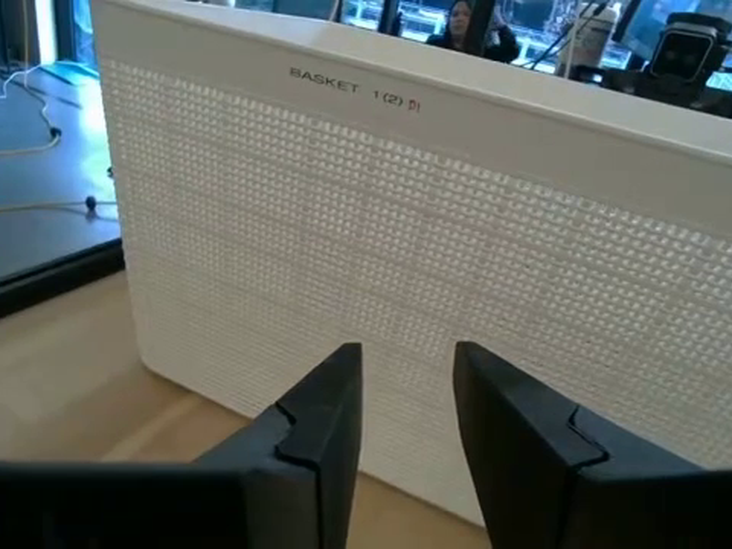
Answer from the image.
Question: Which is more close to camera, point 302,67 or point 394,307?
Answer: point 302,67

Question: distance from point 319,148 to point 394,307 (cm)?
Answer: 7.1

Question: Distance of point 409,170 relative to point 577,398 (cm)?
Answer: 10.9

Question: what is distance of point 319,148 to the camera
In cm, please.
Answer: 19.0

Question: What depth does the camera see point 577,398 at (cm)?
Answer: 19.3

